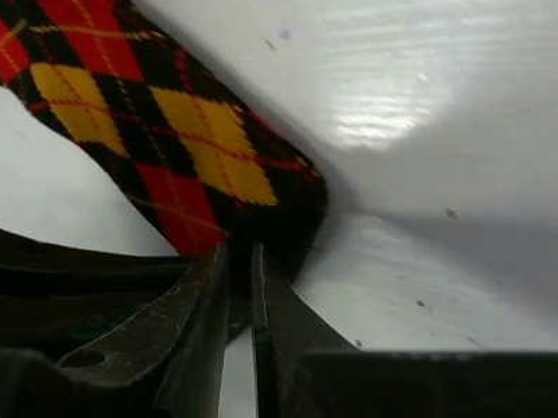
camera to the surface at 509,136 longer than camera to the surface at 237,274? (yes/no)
No
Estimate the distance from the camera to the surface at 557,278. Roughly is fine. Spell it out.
One hundred thirty-three millimetres
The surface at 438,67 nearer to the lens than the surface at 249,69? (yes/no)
Yes
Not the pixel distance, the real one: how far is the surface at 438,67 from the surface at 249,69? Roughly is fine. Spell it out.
Sixty-one millimetres
